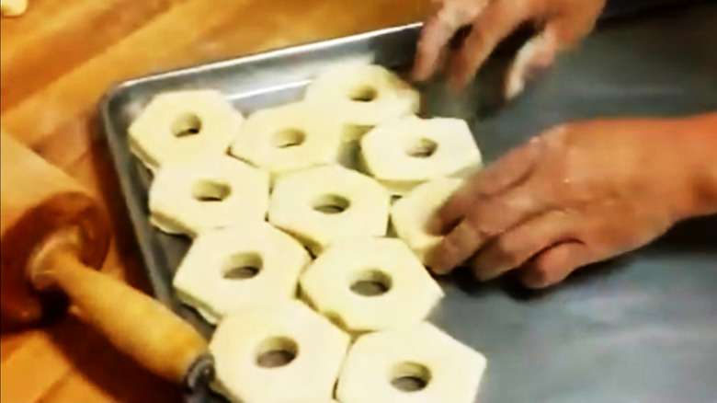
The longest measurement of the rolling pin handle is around 4.8 inches.
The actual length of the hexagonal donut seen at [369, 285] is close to 3.5 inches.
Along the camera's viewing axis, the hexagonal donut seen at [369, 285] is 43.7 inches out.
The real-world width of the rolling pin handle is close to 1.2 inches.
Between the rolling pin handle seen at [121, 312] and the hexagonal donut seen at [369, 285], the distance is 7.4 inches.
